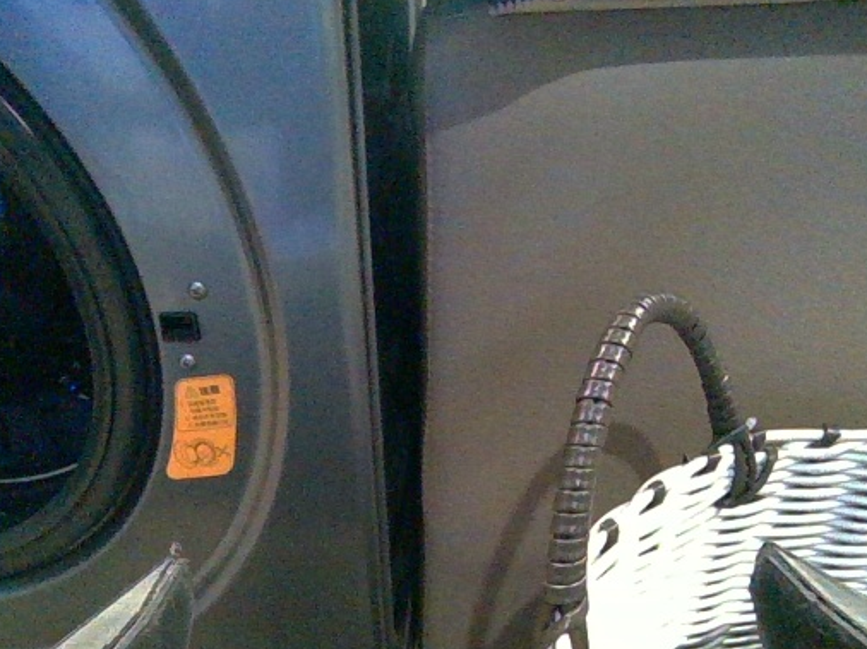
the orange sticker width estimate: 3.2 cm.
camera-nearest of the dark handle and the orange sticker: The dark handle.
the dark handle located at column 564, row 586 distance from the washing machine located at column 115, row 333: 24.1 cm.
